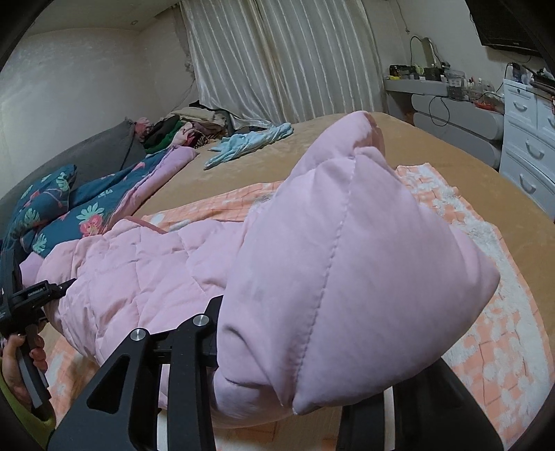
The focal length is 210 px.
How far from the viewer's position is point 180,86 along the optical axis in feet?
7.146

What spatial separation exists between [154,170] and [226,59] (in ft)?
6.139

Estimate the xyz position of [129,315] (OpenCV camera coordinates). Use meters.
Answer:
(-0.119, 0.071, 0.131)

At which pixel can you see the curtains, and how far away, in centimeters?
[278,59], 189.8 centimeters

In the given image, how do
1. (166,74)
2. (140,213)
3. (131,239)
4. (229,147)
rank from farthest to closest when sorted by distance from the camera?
(166,74) > (229,147) > (140,213) > (131,239)

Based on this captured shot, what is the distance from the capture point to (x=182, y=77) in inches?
83.00

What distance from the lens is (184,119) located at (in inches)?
73.22

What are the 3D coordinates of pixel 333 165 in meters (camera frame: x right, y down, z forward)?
(0.018, -0.020, 0.064)

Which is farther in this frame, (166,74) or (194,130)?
(166,74)

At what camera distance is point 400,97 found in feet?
6.101

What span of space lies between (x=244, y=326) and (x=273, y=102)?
8.644 feet

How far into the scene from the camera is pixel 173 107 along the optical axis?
234.2 centimetres

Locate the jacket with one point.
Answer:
[347, 260]

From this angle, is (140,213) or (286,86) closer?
(140,213)

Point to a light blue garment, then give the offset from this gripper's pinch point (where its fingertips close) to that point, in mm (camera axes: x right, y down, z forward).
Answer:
[250, 142], offset (-129, -459, 865)

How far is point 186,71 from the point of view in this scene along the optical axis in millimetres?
2057

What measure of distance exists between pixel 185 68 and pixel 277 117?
1472 mm

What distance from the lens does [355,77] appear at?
6.282 ft

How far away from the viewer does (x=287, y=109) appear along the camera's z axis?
227.7cm

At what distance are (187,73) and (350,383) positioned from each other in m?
3.134
